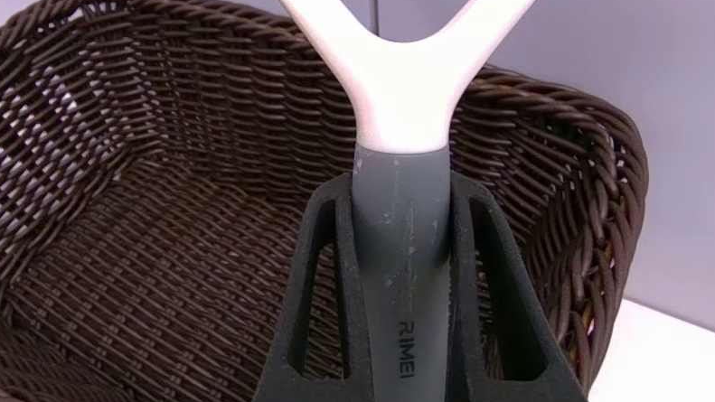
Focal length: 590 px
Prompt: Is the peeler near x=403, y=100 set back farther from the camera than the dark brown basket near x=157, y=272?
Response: No

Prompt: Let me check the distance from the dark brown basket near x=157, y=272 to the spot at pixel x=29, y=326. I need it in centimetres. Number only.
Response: 6.5

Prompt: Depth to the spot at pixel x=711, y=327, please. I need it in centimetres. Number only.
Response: 27.2

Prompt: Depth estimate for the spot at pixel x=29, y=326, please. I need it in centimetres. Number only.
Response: 27.8

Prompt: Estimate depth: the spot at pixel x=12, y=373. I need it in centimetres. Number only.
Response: 18.9

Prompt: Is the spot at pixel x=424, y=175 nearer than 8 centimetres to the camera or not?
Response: No

